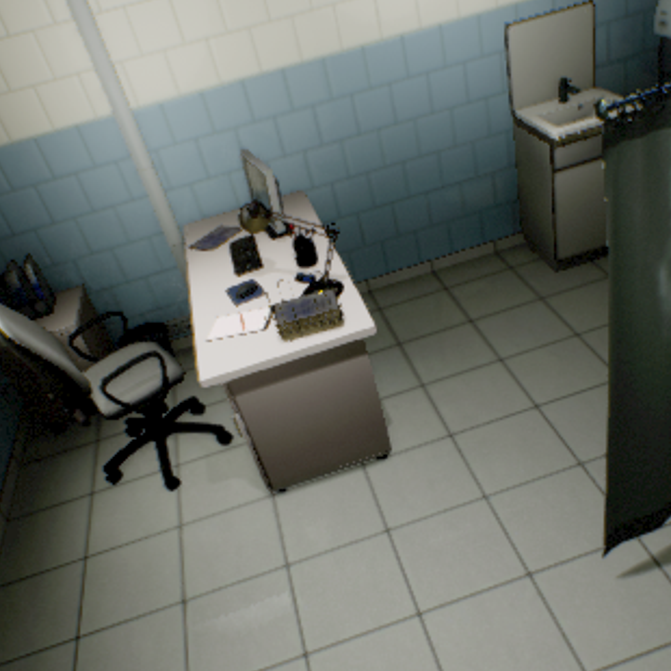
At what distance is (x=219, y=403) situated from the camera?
4442mm

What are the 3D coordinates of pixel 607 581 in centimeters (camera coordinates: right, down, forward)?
(113, 102, 269)

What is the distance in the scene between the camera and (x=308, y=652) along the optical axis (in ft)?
9.06

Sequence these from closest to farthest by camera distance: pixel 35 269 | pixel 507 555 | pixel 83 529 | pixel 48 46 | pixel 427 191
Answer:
pixel 507 555, pixel 83 529, pixel 48 46, pixel 35 269, pixel 427 191

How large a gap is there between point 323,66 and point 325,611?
319 centimetres

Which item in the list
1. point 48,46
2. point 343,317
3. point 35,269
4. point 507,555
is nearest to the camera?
point 507,555

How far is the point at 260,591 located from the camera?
309 centimetres

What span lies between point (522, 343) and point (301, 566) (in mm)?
1975

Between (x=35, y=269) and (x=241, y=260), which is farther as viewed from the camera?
(x=35, y=269)

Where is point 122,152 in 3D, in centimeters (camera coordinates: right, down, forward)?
(-126, -107, 443)

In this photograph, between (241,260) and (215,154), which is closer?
(241,260)

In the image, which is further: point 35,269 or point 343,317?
point 35,269

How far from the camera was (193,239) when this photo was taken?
4.45 metres

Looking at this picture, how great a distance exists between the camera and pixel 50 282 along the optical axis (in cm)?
471

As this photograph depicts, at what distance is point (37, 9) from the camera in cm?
402

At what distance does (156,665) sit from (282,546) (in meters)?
0.76

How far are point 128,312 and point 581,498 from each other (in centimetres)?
326

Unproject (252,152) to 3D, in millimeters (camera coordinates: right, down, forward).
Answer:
(-505, -1120, 4579)

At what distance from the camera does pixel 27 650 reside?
10.3ft

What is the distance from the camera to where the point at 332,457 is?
11.6 ft

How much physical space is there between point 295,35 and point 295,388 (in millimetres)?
2244

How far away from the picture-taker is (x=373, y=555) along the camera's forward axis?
311cm

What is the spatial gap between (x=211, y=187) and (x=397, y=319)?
148 centimetres
